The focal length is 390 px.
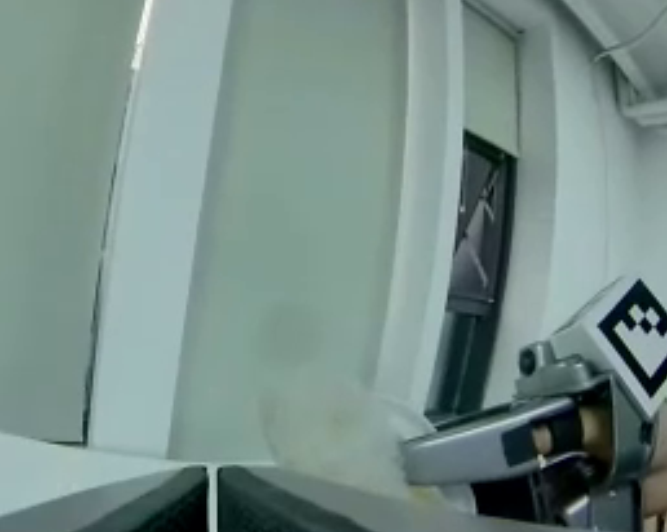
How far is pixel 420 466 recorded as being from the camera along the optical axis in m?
0.205

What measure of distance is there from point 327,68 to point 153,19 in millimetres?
626

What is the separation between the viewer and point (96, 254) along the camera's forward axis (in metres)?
0.905

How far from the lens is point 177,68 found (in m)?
0.881

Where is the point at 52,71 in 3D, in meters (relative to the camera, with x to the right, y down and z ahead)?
(-0.706, -0.548, 0.798)

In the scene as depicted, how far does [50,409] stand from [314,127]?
1199 millimetres

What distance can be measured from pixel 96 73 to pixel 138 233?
0.493 meters

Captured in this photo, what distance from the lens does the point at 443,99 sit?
1405 millimetres

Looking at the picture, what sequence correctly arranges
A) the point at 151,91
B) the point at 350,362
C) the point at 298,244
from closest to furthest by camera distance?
the point at 151,91 < the point at 298,244 < the point at 350,362

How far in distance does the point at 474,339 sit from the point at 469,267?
382 millimetres

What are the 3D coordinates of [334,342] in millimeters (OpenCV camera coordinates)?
(10, 263, 1367)

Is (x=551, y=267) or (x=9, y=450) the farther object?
(x=551, y=267)

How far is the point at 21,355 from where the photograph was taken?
2.594ft

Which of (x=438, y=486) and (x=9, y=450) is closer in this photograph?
(x=438, y=486)

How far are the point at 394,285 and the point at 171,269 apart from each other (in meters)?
0.837

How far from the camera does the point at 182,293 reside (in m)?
0.904

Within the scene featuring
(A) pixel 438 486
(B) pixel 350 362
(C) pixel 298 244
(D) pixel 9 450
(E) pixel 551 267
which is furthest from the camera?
(E) pixel 551 267

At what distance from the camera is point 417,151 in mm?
1460

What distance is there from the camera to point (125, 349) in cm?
82.5

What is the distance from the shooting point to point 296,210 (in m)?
1.250

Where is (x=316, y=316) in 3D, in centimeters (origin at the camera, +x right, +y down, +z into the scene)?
(-5.2, 16.8, 131.8)

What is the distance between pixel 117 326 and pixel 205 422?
47.2cm

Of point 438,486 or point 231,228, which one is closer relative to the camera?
point 438,486
